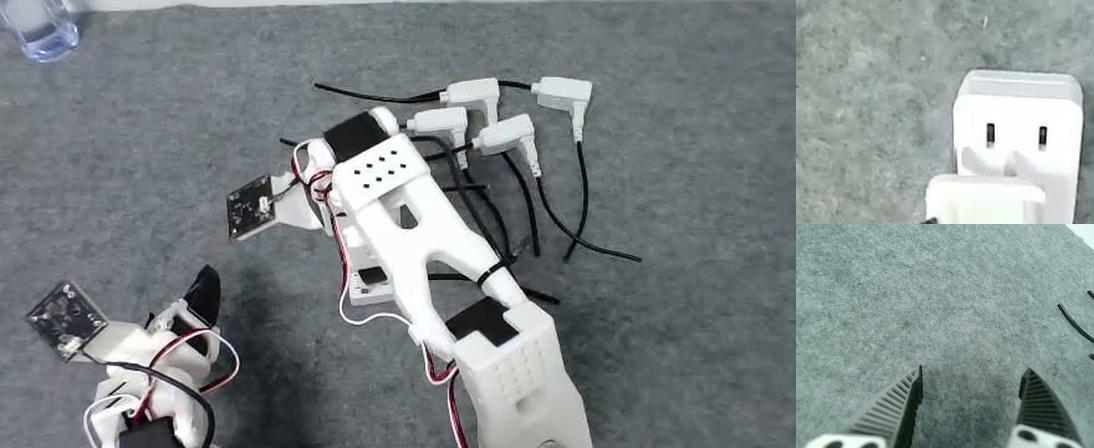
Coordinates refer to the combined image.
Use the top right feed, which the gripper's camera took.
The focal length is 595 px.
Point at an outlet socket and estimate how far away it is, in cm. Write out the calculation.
Location: (1016, 106)
Opposite edges: (954, 145), (1079, 157)
Apparent size = sqrt((1079 - 954)^2 + (157 - 145)^2) = 126 px
Actual size: about 3.0 cm
Distance from the camera = focal length * actual size / apparent size = 595 * 3.0 / 126 = 14.2 cm
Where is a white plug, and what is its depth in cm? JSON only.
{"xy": [984, 212], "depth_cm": 12.6}
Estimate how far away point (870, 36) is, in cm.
15.2
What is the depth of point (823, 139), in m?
0.167
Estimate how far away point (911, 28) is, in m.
0.150
